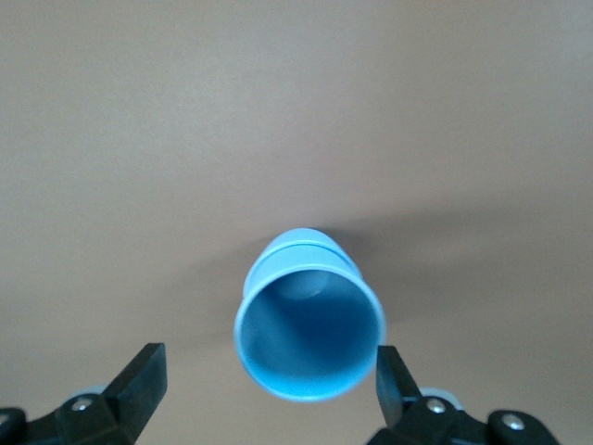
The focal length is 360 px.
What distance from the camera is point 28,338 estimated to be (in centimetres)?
35.4

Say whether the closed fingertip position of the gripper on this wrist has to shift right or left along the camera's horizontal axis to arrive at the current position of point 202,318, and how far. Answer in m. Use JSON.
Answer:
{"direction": "left", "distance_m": 0.084}

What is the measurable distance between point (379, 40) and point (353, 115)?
66mm

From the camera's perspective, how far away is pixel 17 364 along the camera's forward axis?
359 mm

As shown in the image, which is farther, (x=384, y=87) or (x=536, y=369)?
(x=536, y=369)

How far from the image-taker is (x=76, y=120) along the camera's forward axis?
31.9 centimetres

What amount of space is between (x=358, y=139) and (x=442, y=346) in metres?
0.218

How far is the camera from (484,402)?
363mm

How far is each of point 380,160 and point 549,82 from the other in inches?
6.33

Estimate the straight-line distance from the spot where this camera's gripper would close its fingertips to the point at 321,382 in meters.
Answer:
0.067

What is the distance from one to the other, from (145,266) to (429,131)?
0.291 metres

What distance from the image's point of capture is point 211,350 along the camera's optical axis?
356 mm

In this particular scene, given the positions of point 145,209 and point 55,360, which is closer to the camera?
point 145,209

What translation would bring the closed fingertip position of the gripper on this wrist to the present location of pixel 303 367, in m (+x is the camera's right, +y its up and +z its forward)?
(0.014, -0.033, 0.068)

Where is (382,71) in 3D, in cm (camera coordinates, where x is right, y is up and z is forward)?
(7.2, 13.2, 31.1)

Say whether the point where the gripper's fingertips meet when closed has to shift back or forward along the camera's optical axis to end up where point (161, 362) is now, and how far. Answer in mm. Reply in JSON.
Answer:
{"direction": "back", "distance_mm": 20}

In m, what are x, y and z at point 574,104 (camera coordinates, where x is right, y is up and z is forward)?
(0.242, 0.105, 0.313)

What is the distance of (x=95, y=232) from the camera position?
1.103ft

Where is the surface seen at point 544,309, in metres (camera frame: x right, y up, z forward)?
(0.239, -0.083, 0.346)

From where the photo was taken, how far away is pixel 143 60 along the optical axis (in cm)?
31.0

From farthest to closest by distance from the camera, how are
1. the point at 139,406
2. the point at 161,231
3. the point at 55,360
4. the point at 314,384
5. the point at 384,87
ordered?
the point at 55,360
the point at 161,231
the point at 384,87
the point at 314,384
the point at 139,406

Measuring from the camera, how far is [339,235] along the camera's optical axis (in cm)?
33.5

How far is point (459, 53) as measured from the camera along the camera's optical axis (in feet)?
1.007

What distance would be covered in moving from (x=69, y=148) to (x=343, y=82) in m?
0.253

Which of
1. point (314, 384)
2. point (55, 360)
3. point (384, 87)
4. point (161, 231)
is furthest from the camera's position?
point (55, 360)

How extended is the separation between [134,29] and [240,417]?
0.382 meters
